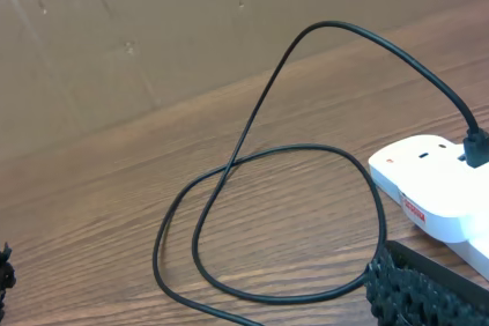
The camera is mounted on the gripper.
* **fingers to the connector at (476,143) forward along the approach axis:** 13.0 centimeters
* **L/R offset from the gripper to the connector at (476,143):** 17.2 centimeters to the right
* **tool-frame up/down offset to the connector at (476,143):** 3.6 centimeters down
